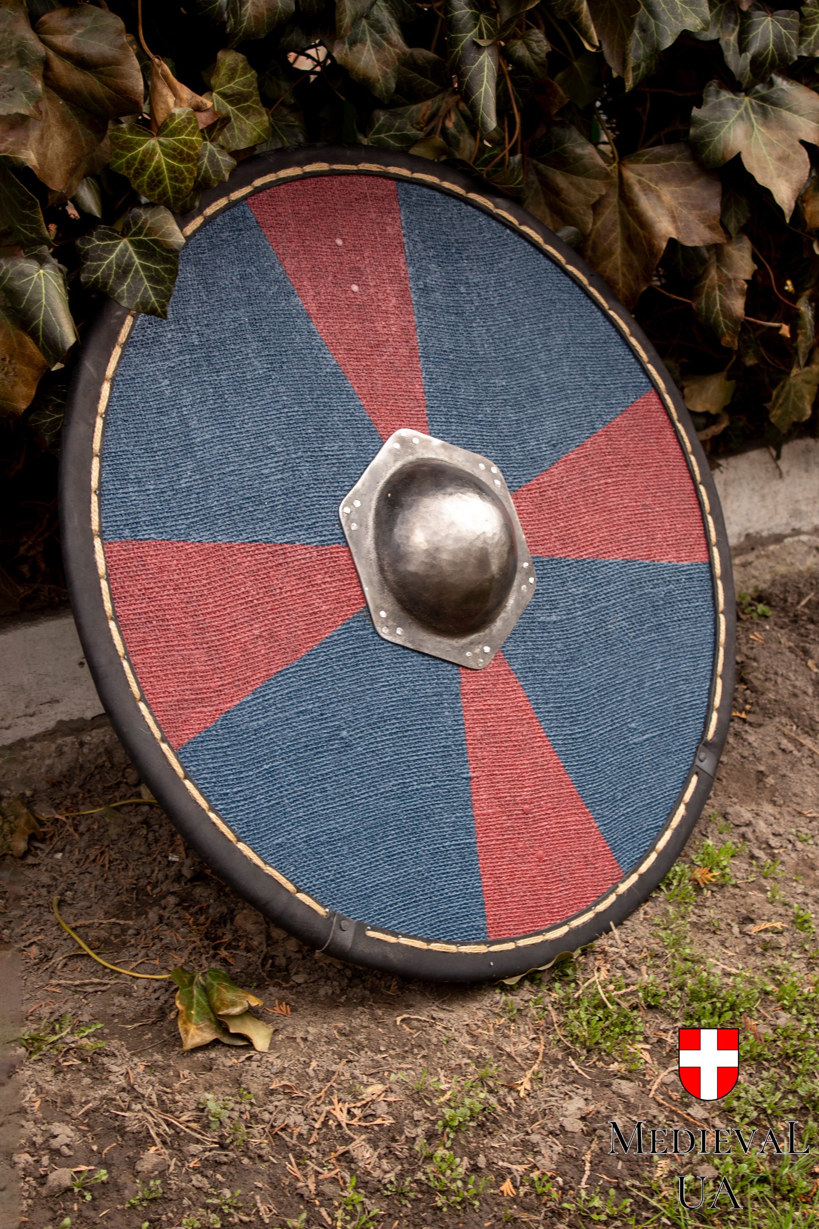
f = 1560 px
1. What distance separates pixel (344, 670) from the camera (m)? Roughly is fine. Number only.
1.4
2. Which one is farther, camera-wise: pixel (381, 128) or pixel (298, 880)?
pixel (381, 128)
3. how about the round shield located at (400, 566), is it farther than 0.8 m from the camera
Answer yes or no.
yes
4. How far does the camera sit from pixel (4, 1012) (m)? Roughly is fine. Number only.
1.4
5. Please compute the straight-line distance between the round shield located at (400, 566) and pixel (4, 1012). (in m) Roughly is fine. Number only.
0.5
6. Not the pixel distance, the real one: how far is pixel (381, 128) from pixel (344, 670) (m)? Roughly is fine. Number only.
0.6
